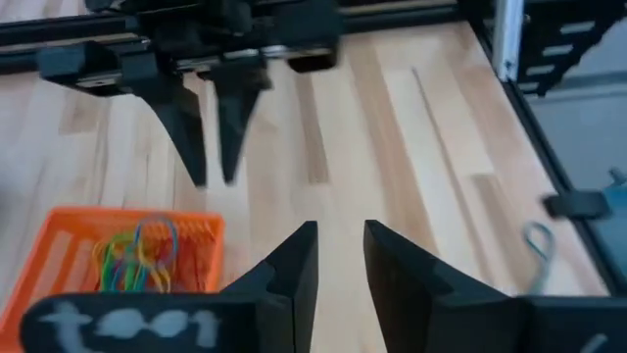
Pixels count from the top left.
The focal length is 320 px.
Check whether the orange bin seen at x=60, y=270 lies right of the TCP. No
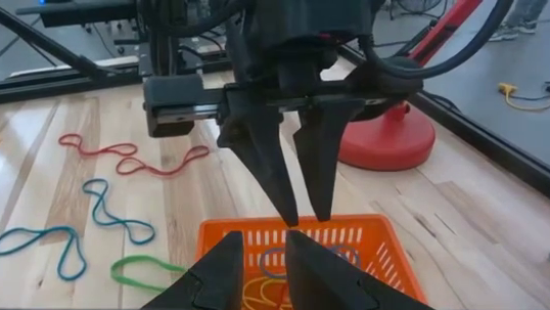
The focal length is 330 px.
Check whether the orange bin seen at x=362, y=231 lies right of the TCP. Yes
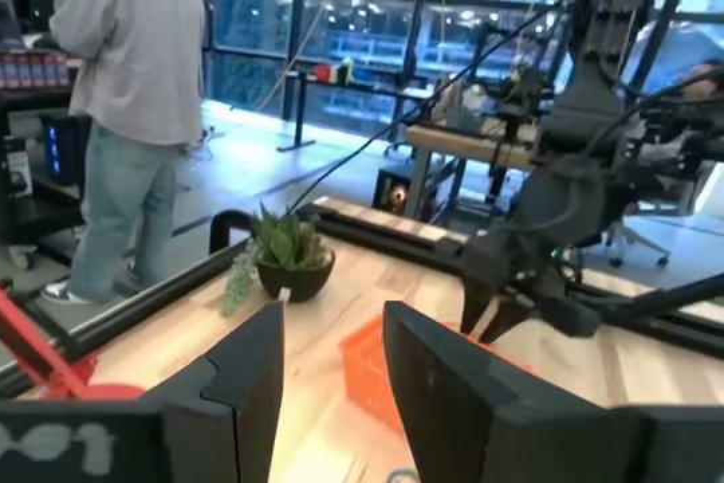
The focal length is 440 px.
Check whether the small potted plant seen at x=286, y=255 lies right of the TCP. No
